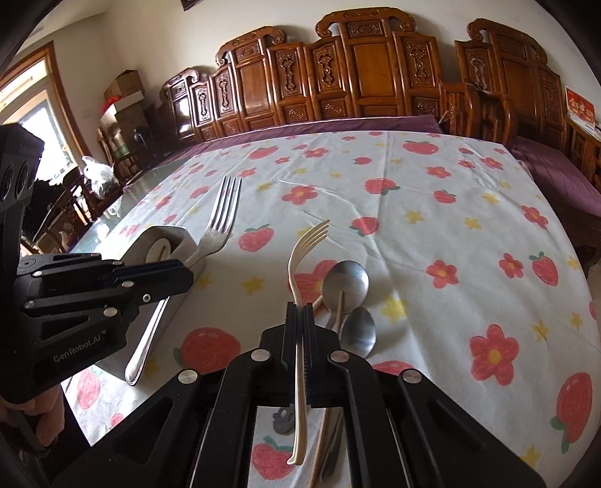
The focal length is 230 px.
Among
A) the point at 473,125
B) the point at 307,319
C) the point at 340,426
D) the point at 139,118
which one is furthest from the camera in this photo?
the point at 139,118

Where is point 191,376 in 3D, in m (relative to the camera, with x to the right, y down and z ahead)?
(-0.037, 0.042, 0.064)

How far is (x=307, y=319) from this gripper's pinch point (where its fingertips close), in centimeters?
2.5

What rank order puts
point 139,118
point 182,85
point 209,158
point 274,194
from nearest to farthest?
point 274,194
point 209,158
point 182,85
point 139,118

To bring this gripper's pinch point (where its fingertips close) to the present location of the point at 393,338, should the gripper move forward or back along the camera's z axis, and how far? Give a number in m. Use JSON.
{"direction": "forward", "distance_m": 0.041}

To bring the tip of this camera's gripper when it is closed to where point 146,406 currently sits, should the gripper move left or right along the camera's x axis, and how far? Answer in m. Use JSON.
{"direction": "left", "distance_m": 0.047}

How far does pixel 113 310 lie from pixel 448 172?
0.444 meters

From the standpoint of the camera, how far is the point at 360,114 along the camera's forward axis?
1000 millimetres

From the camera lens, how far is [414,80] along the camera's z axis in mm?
776

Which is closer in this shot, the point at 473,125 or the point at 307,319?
the point at 307,319

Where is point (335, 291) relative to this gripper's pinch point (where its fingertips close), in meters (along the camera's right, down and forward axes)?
(0.032, -0.002, 0.077)

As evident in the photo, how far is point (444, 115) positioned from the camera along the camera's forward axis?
715 mm

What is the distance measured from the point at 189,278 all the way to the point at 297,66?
4.340 feet

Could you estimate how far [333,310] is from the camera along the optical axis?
7.97 inches

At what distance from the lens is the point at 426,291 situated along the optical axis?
190mm

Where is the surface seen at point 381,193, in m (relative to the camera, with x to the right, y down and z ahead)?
(0.118, -0.086, 0.311)

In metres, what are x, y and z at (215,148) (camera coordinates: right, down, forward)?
(-0.495, -0.618, 1.199)

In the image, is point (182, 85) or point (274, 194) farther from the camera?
point (182, 85)

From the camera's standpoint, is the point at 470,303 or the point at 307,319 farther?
the point at 470,303

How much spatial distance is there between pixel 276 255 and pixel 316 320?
0.101 m

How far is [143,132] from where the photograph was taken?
1.377 m

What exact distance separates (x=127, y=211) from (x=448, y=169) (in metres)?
0.855

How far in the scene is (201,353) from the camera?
200 mm

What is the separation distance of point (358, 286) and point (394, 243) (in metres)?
0.076

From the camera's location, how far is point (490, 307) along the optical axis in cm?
15.6

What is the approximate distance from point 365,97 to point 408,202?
3.226ft

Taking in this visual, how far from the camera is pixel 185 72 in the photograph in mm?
1165
